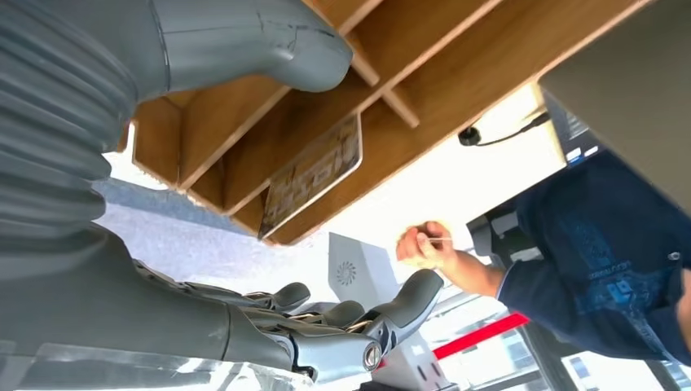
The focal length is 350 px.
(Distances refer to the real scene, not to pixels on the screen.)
[INFO] straight-line distance the spot at pixel <200, 95> to the spot at pixel <460, 177>: 373 mm.
[INFO] straight-line distance the spot at pixel <530, 98> to the spot at pixel <647, 203>: 418 mm.
[INFO] straight-line distance the spot at pixel <341, 156> to the spot at pixel <396, 125>: 44 mm.
[INFO] which nearer the spot at pixel <647, 203> vs the spot at pixel <530, 98>: The spot at pixel <530, 98>.
[INFO] the spot at pixel <200, 95> camera distance: 181 mm.
[INFO] the spot at pixel <396, 125> depth: 159 mm.
[INFO] closest to lens, the spot at pixel <215, 186> or the spot at pixel <460, 177>: The spot at pixel <215, 186>.
